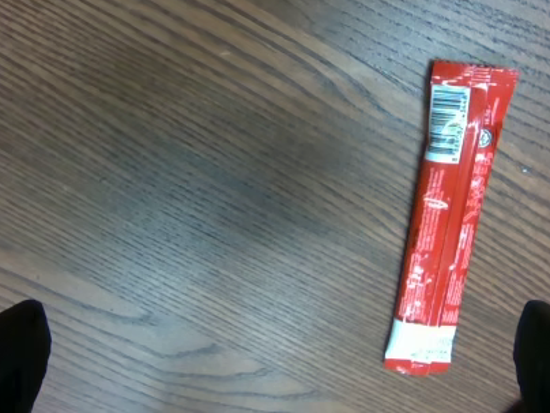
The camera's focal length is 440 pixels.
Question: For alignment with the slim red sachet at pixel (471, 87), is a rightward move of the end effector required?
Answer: yep

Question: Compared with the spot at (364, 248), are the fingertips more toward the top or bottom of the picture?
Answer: bottom

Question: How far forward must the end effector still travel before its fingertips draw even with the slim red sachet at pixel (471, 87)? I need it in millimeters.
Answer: roughly 113 mm

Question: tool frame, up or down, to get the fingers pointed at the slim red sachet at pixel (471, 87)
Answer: up

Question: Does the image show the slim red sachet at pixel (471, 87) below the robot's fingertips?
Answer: nope

